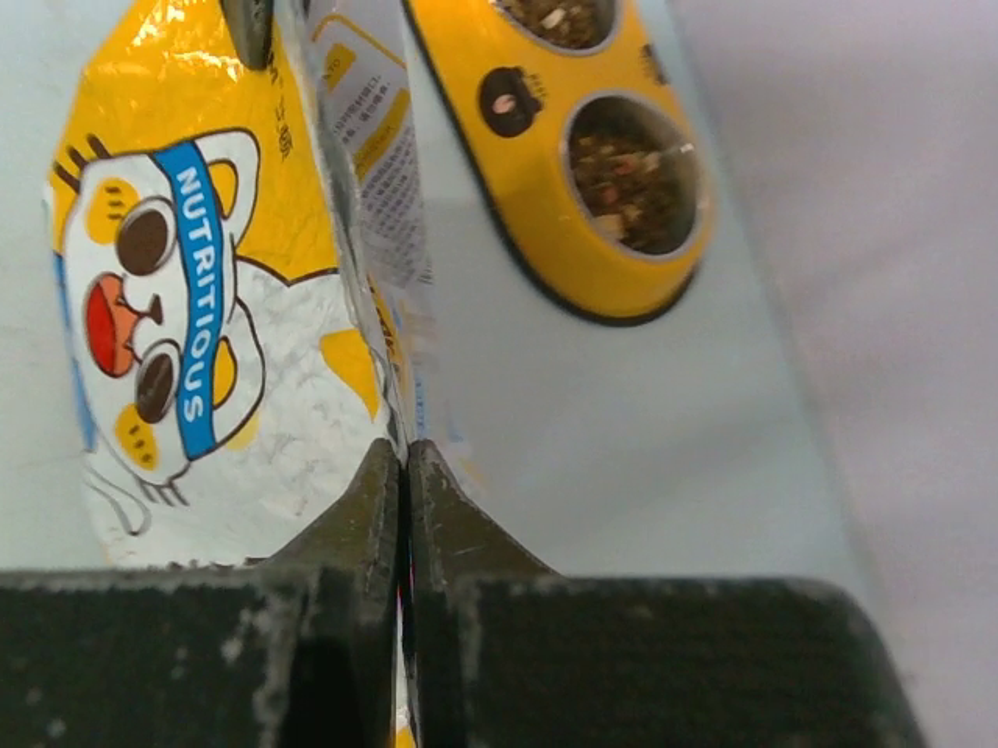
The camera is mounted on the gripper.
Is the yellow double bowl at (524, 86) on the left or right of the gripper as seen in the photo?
right

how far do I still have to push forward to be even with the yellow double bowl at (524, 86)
0.385 metres

